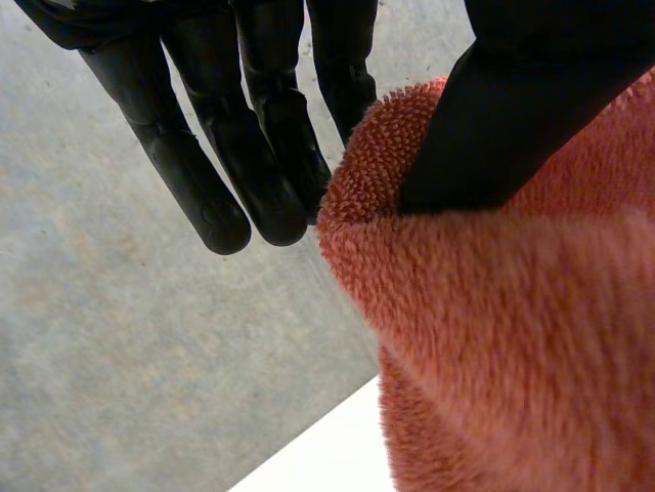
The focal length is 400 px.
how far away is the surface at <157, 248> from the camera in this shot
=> 61.6 cm
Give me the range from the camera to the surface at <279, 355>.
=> 67.4 cm
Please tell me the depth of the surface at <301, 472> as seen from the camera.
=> 59.6 cm
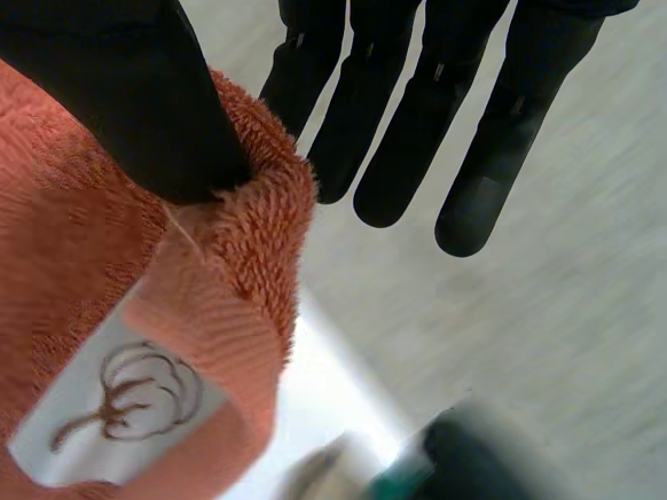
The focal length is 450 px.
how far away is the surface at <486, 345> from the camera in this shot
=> 51.4 cm
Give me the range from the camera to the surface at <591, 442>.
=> 49.4 cm
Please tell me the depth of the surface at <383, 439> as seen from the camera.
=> 51.3 cm
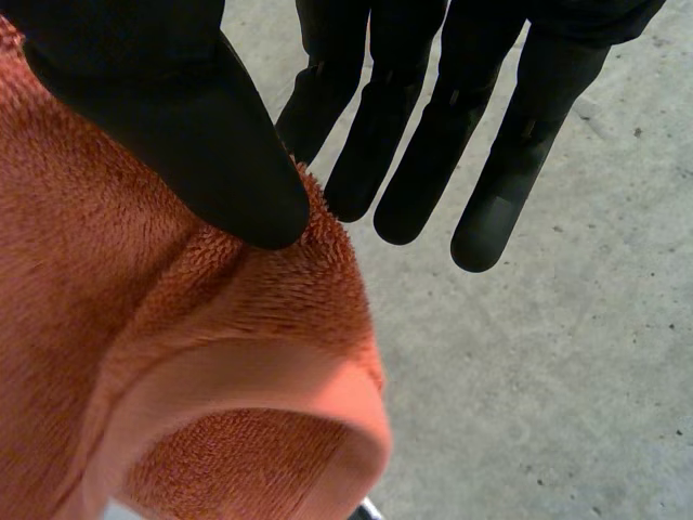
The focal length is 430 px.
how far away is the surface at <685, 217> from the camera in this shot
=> 50.5 cm
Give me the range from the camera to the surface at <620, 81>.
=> 51.7 cm
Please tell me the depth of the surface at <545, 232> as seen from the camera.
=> 54.9 cm
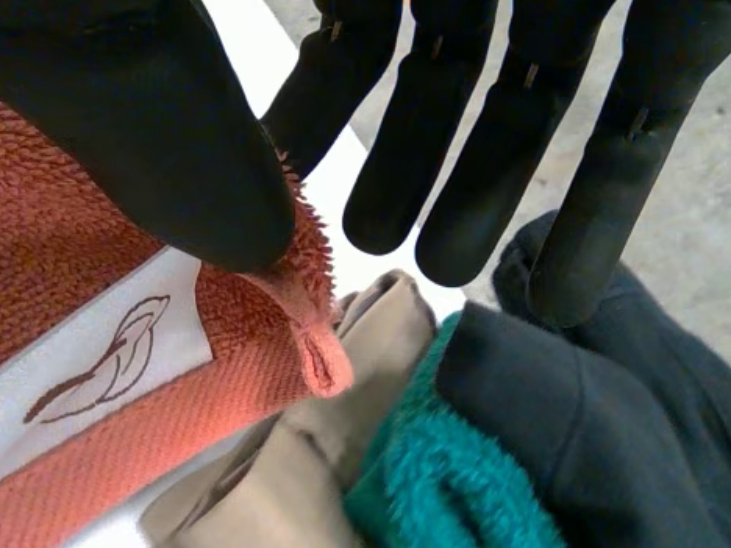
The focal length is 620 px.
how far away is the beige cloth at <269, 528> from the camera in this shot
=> 14.4 cm
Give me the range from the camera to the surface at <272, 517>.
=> 14.5 cm
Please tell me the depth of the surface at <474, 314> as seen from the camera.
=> 16.3 cm
